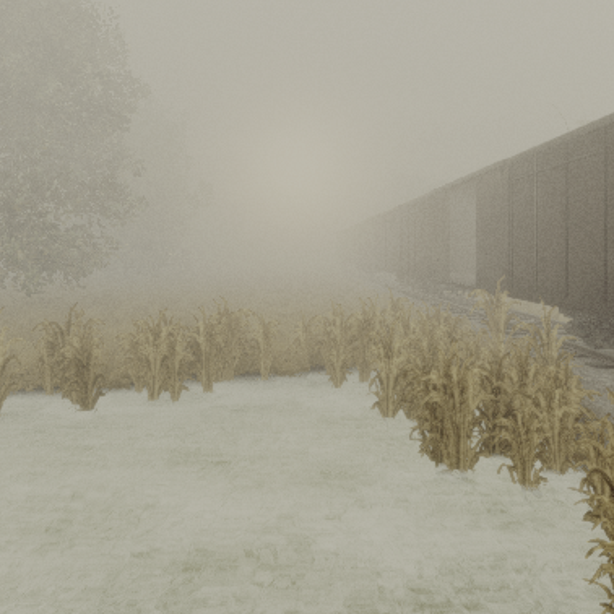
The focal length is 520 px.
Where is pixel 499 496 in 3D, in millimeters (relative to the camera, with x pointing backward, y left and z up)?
(-7412, -2694, -2585)

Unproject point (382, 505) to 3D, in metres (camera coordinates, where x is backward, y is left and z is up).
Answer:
(-7.27, -1.04, -2.63)

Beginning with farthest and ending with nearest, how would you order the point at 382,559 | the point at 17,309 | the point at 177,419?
the point at 17,309 → the point at 177,419 → the point at 382,559

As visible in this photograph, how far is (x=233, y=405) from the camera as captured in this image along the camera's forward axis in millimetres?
11231

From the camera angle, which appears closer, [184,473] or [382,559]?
[382,559]

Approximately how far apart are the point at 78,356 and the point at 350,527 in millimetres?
6412

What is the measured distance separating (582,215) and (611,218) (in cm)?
95

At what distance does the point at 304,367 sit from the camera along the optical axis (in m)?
13.4

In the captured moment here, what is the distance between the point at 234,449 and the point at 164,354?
2.81m

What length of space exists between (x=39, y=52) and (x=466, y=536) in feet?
80.1

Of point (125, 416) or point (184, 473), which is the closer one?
point (184, 473)

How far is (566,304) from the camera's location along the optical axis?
10.7 m

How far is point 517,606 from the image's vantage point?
17.3 feet

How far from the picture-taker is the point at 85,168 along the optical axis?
2726 centimetres

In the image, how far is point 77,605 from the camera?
18.4 ft

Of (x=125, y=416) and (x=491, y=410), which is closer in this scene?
(x=491, y=410)

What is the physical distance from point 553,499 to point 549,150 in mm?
7426

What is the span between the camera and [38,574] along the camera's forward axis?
241 inches

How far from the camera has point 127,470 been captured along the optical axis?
850 cm

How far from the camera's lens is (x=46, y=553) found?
648 centimetres

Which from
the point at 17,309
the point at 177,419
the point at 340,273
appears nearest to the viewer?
the point at 177,419

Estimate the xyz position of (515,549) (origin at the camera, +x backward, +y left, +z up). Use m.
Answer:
(-6.17, -2.41, -2.74)
